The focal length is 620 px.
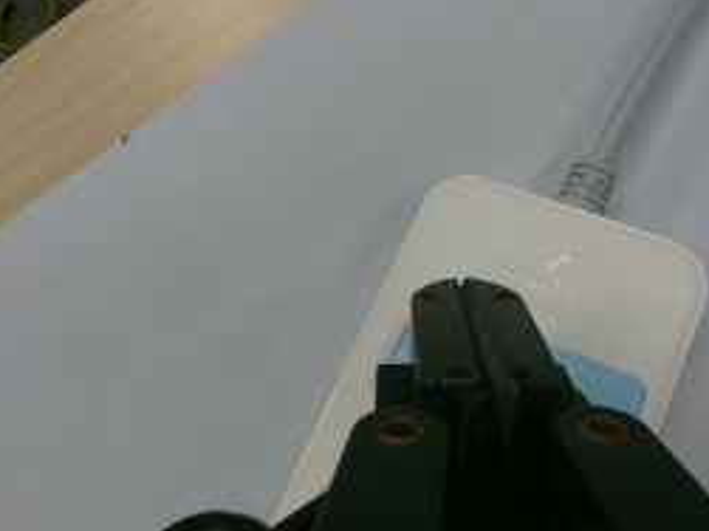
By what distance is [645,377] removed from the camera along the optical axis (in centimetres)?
12.7

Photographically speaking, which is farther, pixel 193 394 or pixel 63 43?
pixel 63 43

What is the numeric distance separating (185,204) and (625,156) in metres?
0.14

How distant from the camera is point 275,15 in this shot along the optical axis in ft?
0.86

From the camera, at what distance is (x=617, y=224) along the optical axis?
0.14 meters

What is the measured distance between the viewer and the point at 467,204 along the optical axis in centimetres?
15.3

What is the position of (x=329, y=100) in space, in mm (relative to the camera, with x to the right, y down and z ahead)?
(-8, -56, 213)

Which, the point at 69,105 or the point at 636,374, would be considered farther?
the point at 69,105

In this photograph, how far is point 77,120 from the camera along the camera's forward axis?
0.28 m

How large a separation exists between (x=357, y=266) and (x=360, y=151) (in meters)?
0.04

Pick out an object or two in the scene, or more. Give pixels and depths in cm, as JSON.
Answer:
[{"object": "strip", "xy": [608, 385], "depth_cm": 12.9}]

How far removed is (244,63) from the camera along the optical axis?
0.23 m

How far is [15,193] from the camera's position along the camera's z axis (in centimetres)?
27.4

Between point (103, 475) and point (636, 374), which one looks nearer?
point (636, 374)

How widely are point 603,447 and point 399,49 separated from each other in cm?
17.4

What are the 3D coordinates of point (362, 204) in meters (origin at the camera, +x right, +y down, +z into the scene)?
(0.003, -0.019, 0.197)

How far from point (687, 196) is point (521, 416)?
124 mm

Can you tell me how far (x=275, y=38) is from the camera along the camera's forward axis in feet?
0.75
